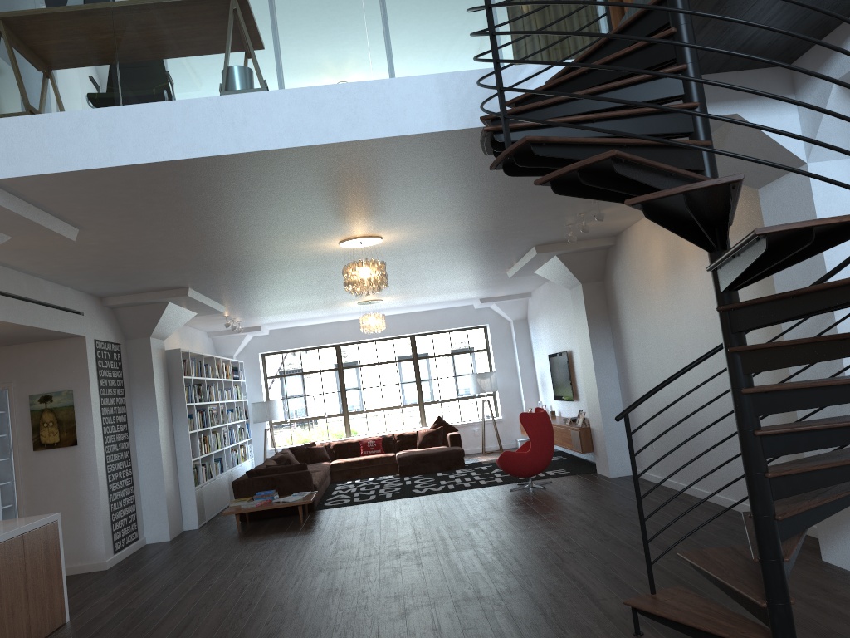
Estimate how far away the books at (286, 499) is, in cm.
934.8
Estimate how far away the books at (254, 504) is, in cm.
933.0
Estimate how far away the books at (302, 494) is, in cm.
970.1
